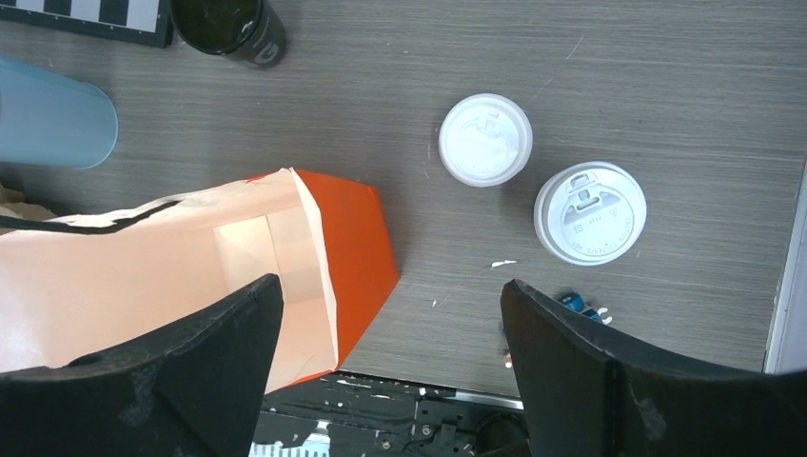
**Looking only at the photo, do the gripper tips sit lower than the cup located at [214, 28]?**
Yes.

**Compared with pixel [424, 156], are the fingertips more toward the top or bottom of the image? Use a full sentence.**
The fingertips are nearer the bottom of the image than pixel [424, 156].

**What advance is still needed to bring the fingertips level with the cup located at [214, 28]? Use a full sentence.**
Measured along the approach axis, the fingertips are short of the cup located at [214, 28] by 334 millimeters.

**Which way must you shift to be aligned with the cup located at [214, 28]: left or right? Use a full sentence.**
With the gripper as reference, the cup located at [214, 28] sits to the left.

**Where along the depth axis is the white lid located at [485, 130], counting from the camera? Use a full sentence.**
The white lid located at [485, 130] lies at roughly 415 millimeters from the camera.

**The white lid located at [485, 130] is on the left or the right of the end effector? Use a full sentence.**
Compared with the jaws, the white lid located at [485, 130] is off to the right.

